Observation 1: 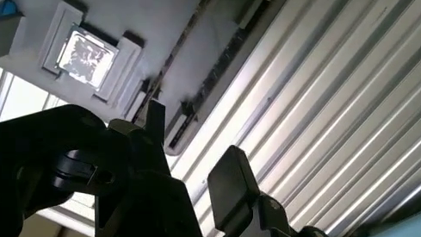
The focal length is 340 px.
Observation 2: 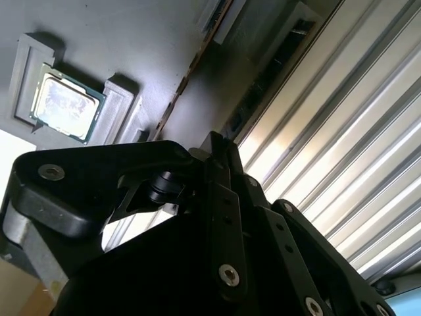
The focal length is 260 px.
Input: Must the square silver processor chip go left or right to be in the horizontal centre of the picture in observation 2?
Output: right
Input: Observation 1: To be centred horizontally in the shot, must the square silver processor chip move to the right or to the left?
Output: right
